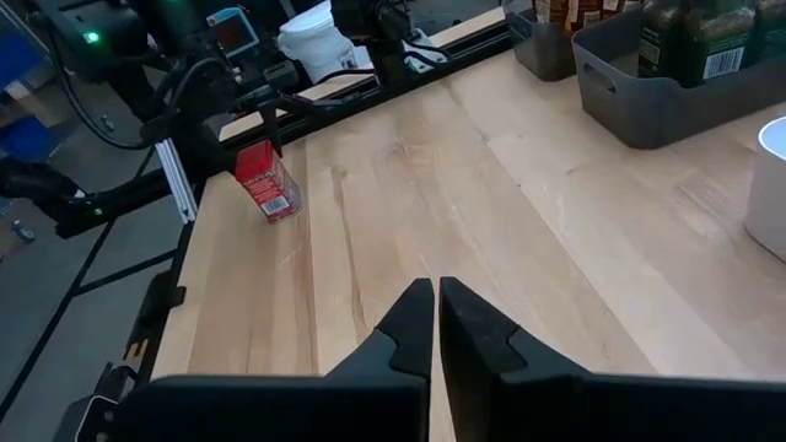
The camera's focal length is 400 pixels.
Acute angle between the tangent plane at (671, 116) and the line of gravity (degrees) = 4
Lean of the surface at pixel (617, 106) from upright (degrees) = 5
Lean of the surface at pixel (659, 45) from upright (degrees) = 4
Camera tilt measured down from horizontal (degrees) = 41
